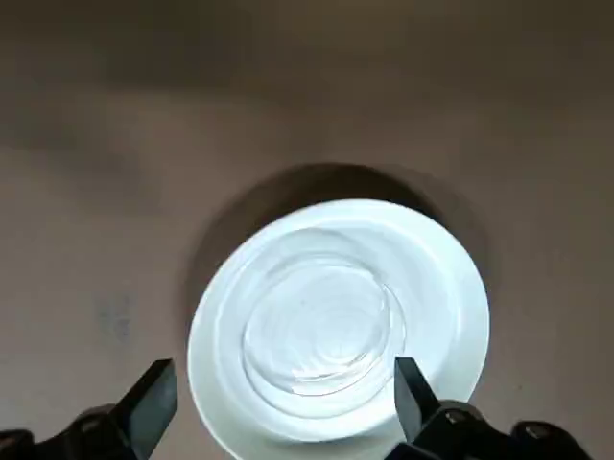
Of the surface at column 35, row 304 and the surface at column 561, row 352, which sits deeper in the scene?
surface at column 561, row 352
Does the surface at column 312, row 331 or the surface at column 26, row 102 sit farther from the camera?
surface at column 312, row 331
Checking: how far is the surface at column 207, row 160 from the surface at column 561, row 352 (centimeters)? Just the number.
28.4
